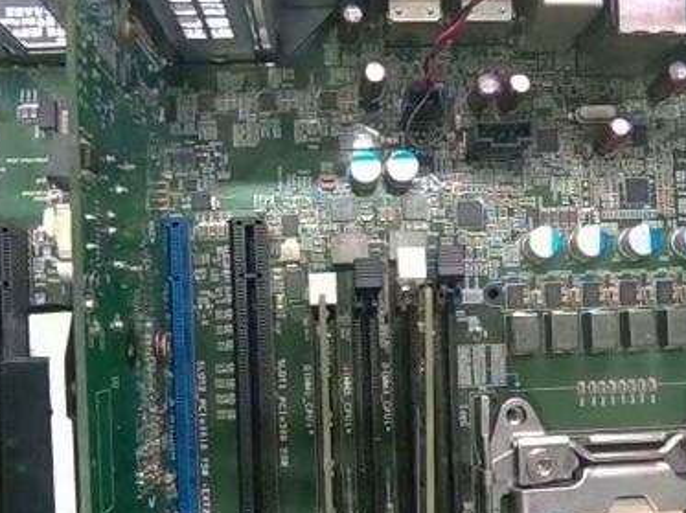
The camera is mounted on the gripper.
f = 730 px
What's the range from the camera to the spot at pixel 457,239? (Unit: cm)
19.3

What's the range from the camera to the spot at pixel 137,456? (Unit: cm)
14.2

What's the range from the camera to the spot at pixel 282,335? (Unit: cm)
18.9

What's the range from the camera to the spot at pixel 552,221? (Unit: cm)
19.4

What's the range from the camera to the spot at pixel 407,258? (Unit: cm)
17.4

